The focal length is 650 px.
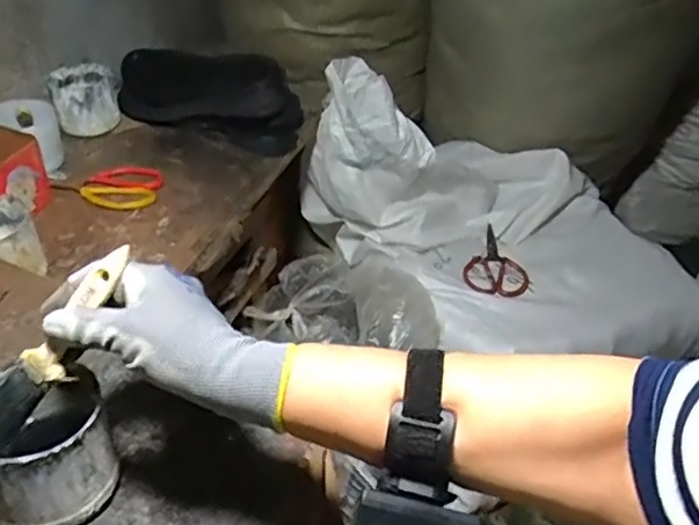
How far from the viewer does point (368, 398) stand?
1.206 ft

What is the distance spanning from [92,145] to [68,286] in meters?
0.63

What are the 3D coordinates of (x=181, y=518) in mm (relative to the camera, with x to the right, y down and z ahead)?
(-122, 186, 474)

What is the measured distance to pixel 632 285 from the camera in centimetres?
120.5

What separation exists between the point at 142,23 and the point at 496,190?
2.447 ft

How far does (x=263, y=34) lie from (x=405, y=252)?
0.48 meters

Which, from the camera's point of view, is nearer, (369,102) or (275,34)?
(369,102)

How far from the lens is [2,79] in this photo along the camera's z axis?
89.6 cm

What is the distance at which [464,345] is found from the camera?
103.5cm

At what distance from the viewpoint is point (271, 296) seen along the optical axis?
1.23 metres

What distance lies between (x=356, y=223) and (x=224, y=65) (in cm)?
39.0

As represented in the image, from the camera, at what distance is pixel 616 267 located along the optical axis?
1.24 metres

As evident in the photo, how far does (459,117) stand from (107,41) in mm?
696

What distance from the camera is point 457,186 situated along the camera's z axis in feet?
3.94

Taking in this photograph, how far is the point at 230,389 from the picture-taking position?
38.1cm

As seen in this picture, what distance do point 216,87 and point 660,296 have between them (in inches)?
35.05

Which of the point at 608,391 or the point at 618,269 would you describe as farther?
the point at 618,269

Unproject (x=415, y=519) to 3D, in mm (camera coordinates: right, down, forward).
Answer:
(37, 142, 361)

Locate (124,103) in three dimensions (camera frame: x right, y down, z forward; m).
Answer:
(-0.383, -0.271, 1.110)

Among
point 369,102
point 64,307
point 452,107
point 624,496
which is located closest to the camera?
point 624,496

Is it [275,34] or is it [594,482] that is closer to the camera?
[594,482]

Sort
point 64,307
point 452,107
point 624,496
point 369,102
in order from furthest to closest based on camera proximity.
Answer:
point 452,107
point 369,102
point 64,307
point 624,496

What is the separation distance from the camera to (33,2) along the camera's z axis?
100.0cm
